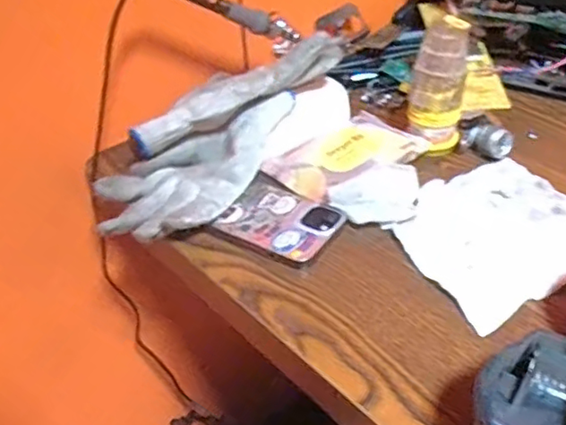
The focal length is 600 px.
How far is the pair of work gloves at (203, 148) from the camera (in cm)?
52.3
